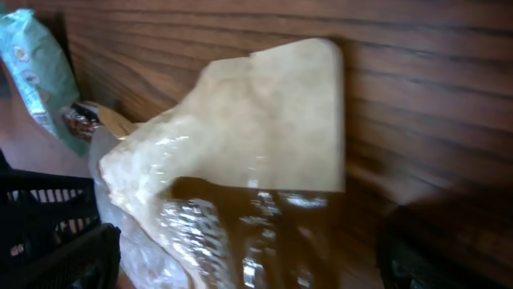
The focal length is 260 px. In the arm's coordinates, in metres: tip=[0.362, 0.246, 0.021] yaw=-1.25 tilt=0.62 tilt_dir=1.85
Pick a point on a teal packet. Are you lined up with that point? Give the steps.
Teal packet: at (33, 54)
Where the gripper would land if lowered straight down: (278, 214)
Offset right in the image ≈ -0.211 m
Offset up in the image ≈ 0.053 m
Image right, in the arm's axes = (cos(yaw), sin(yaw)) = (cos(-1.25), sin(-1.25)) = (0.315, -0.949)
Image up, in the arm's axes = (-sin(yaw), cos(yaw)) = (0.949, 0.315)
Move = offset right × image right + offset up × image up = -0.211 × (0.315, -0.949) + 0.053 × (0.949, 0.315) = (-0.016, 0.217) m
Target = tip + move = (0.362, 0.246) + (-0.016, 0.217) = (0.346, 0.463) m
Length of the move = √((-0.016)² + 0.217²) = 0.218 m
Lined up (within 0.02 m)? 0.218 ≥ 0.02, so no
